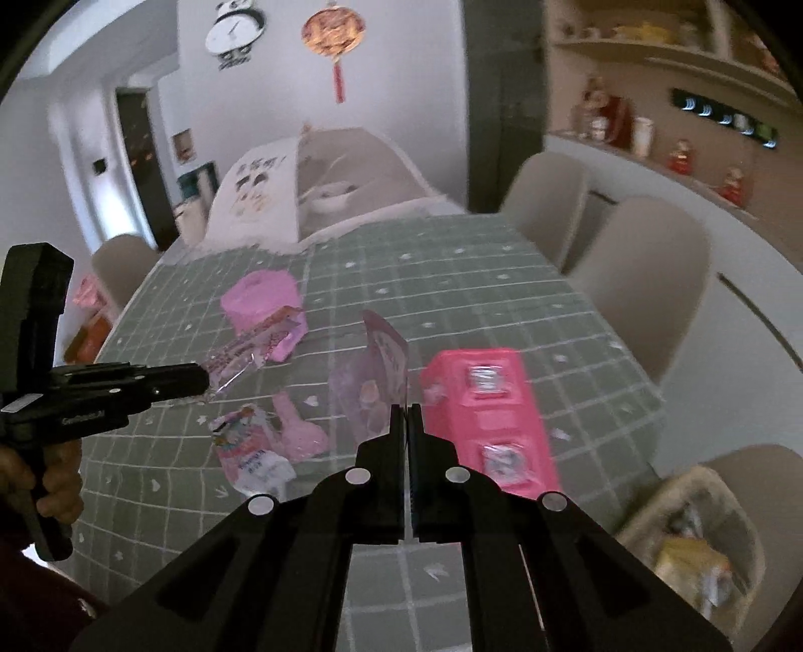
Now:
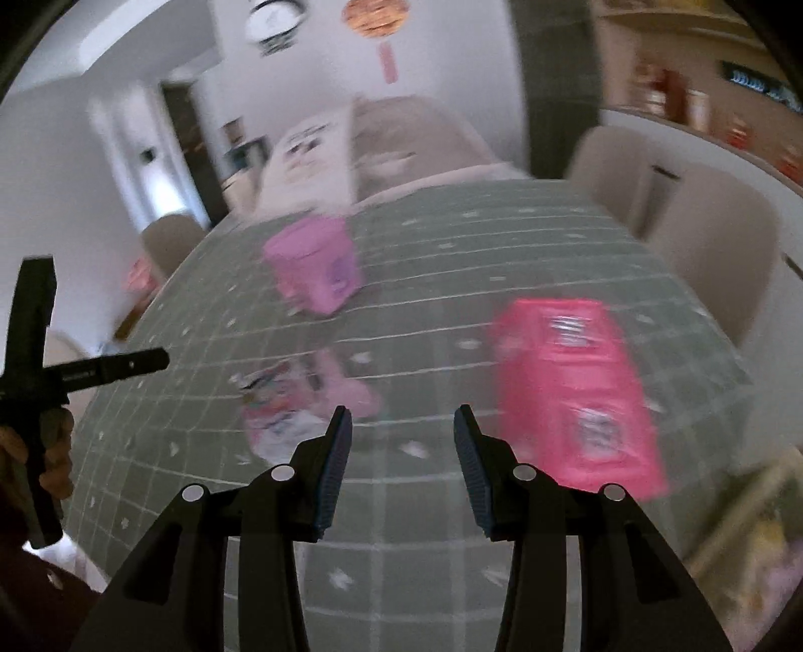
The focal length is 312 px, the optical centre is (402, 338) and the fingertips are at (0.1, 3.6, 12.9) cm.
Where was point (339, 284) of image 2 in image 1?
[289, 332]
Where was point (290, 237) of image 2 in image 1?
[248, 292]
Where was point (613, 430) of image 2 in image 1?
[517, 461]
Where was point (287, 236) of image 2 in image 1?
[245, 290]
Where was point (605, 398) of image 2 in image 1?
[512, 436]
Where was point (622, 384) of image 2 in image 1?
[528, 423]
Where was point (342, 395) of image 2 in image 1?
[298, 436]
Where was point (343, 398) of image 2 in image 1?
[300, 438]
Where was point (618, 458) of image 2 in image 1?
[521, 482]
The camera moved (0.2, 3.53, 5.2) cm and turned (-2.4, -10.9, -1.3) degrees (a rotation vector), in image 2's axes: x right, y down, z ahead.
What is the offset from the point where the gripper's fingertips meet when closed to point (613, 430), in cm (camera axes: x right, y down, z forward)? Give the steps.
Same point in image 1: (517, 461)
Lens distortion: large, but it mostly cancels out here
Without the rotation = (517, 461) rotated by (2.4, 10.9, 1.3) degrees = (585, 460)
Shift in y = 460 - 430 = 30 px
Pixels from centre = 460 - 338 = 122 px
Depth = (focal length · move down - pixels from centre · move ahead) / shift = (312 · 3.53 - 122 · 5.2) / 30 = (1101.36 - 634.4) / 30 = 466.96 / 30 = 15.6 cm
Right of the camera ≈ 13.3 cm
Down from the camera ≈ 5.8 cm
Offset = (right, down, depth) - fingertips = (13.3, 5.8, 15.6) - (0.1, 3.6, 12.9) = (13.2, 2.2, 2.7) cm
Between the fingers? no
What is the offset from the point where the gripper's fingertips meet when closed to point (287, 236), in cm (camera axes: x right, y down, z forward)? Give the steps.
Same point in image 1: (245, 290)
Lens distortion: too large to triangulate
Depth ≈ 29.4 cm
Right of the camera ≈ -11.9 cm
Down from the camera ≈ -10.5 cm
Offset = (right, down, depth) - fingertips = (-11.9, -10.5, 29.4) - (0.1, 3.6, 12.9) = (-12.0, -14.1, 16.5) cm
Between the fingers? no
